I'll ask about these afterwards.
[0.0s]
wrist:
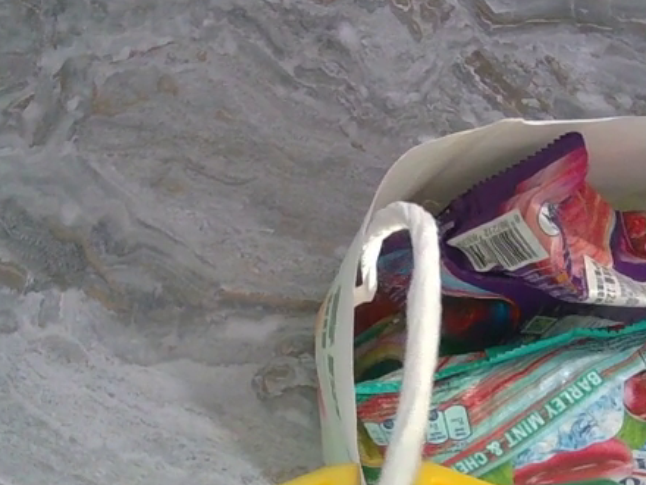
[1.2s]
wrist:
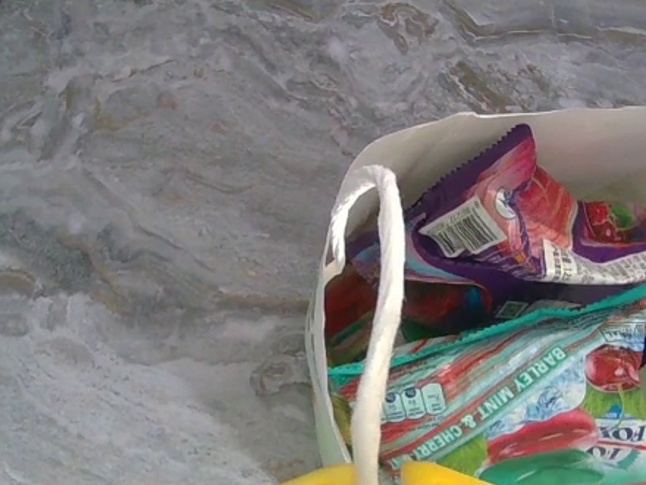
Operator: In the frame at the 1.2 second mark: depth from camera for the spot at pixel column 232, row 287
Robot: 406 millimetres
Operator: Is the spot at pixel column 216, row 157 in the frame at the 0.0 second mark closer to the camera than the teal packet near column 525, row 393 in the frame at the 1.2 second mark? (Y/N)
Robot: N
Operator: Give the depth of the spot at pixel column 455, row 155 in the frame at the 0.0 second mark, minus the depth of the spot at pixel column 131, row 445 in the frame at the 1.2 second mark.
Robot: -186 millimetres
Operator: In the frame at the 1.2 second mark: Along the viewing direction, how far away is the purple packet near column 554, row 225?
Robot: 215 millimetres
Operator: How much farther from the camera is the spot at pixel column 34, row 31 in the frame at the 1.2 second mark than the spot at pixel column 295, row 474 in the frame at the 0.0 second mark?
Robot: 73 millimetres
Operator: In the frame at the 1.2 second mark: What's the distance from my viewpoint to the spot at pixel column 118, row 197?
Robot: 410 millimetres
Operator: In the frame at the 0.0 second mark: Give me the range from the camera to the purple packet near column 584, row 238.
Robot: 196 millimetres
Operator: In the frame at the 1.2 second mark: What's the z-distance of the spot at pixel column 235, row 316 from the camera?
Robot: 400 millimetres
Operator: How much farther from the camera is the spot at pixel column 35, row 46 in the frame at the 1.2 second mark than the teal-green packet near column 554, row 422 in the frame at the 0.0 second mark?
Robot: 238 millimetres
